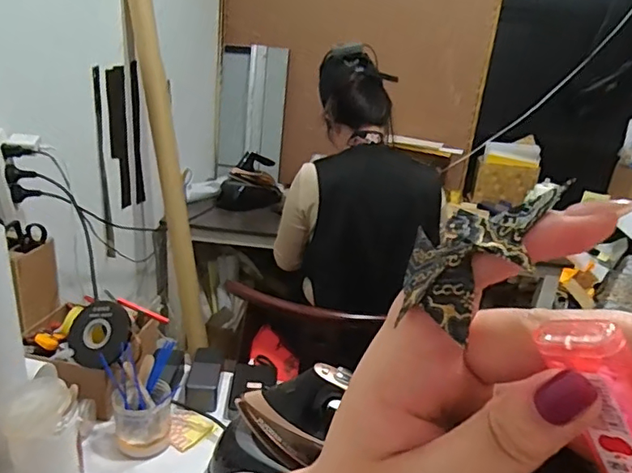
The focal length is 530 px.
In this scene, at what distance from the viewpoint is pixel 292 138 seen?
92.45 inches

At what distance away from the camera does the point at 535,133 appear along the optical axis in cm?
221.8

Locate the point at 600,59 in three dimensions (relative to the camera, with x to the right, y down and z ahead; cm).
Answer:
(107.0, -66.0, 211.0)

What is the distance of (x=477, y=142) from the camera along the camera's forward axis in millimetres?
2255

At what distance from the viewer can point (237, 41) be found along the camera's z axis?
7.439 feet

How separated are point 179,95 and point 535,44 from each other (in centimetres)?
137.5

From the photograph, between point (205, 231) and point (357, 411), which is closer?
point (357, 411)

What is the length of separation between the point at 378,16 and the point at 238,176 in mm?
868

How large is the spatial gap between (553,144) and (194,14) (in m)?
1.482

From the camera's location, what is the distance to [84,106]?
1.319 metres

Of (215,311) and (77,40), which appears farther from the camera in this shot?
(215,311)

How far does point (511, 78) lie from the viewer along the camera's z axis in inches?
84.43

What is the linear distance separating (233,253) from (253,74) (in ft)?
2.479

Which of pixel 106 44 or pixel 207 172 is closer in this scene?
pixel 106 44

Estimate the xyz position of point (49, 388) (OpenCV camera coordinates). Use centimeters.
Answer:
(-33.6, 19.1, 63.6)

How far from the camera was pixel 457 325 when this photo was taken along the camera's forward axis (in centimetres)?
15.2

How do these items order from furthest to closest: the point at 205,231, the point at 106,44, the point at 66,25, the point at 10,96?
the point at 205,231 → the point at 106,44 → the point at 66,25 → the point at 10,96

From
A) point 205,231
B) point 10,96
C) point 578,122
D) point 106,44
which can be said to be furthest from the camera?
point 578,122

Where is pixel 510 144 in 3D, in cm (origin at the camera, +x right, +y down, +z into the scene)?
(79.2, -36.8, 223.9)

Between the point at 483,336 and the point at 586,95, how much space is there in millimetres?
2303

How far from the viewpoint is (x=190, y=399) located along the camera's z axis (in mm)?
870

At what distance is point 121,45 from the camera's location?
1.428m

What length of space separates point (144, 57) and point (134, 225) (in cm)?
50.2
